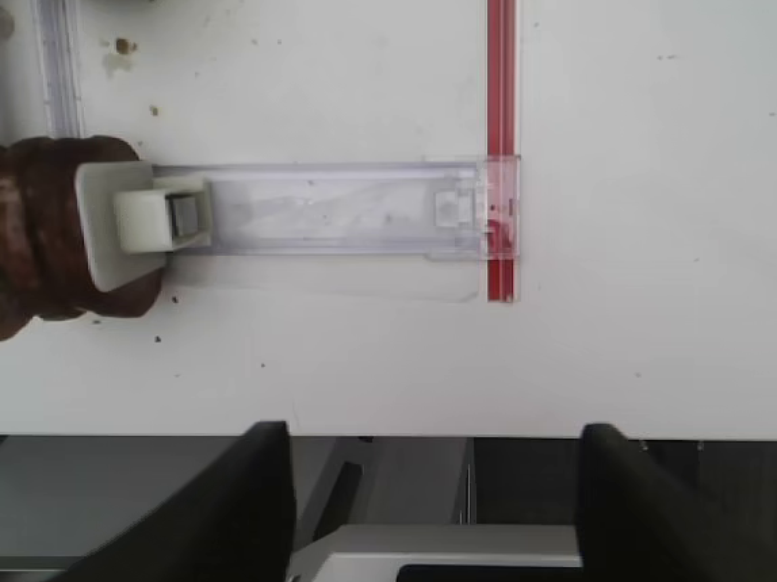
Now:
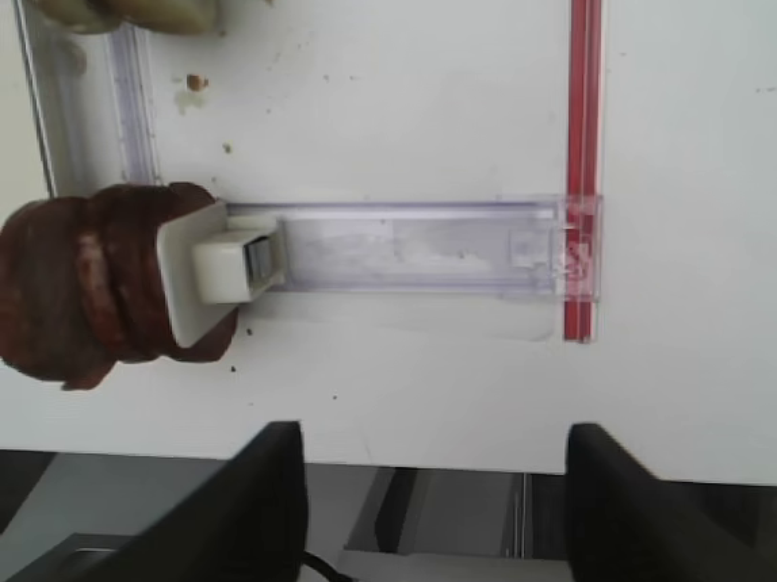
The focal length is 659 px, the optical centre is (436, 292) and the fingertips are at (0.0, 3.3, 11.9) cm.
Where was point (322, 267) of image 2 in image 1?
[250, 229]
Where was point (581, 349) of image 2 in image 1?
[505, 309]
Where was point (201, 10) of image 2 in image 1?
out of view
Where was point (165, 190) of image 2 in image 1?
[87, 141]
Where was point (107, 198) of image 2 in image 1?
[27, 146]
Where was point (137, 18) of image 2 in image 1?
out of view
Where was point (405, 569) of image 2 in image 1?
[336, 538]
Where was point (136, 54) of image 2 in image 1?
[64, 18]
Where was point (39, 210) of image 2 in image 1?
out of view
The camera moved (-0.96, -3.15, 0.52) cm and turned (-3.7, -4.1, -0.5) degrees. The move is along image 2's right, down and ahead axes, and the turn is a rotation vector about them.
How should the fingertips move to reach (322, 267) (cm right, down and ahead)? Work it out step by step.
In image 1: (250, 229)
Lens distortion: small
With the camera's turn undone = (250, 229) rotated by (3.7, 4.1, 0.5) degrees = (299, 186)
Parallax in y = 186 - 267 = -81 px
Pixels from centre = 186 - 292 = -106 px
Depth = (focal length * move down - pixels from centre * move ahead) / parallax = (659 * (-3.15) - (-106) * 0.52) / (-81) = (-2075.85 - (-55.12)) / (-81) = -2020.73 / (-81) = 24.9 cm
Right of the camera = (x - centre x) * depth / focal length = (322 - 436) * 24.9 / 659 = -4.3 cm
Down from the camera = (y - centre y) * depth / focal length = (267 - 292) * 24.9 / 659 = -0.9 cm
From the fingertips = (right, down, depth) - fingertips = (-4.3, -0.9, 24.9) - (0.0, 3.3, 11.9) = (-4.3, -4.2, 13.0) cm
Between the fingers? no
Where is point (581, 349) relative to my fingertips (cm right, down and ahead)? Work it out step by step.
In image 1: (505, 309)
Lens distortion: small
With the camera's turn undone = (505, 309) rotated by (3.7, 4.1, 0.5) degrees = (553, 267)
Parallax in y = 267 - 349 = -82 px
Pixels from centre = 267 - 292 = -25 px
Depth = (focal length * move down - pixels from centre * move ahead) / parallax = (659 * (-3.15) - (-25) * 0.52) / (-82) = (-2075.85 - (-13)) / (-82) = -2062.85 / (-82) = 25.2 cm
Right of the camera = (x - centre x) * depth / focal length = (581 - 436) * 25.2 / 659 = 5.5 cm
Down from the camera = (y - centre y) * depth / focal length = (349 - 292) * 25.2 / 659 = 2.2 cm
From the fingertips = (right, down, depth) - fingertips = (5.5, 2.2, 25.2) - (0.0, 3.3, 11.9) = (5.5, -1.1, 13.3) cm
Between the fingers? no
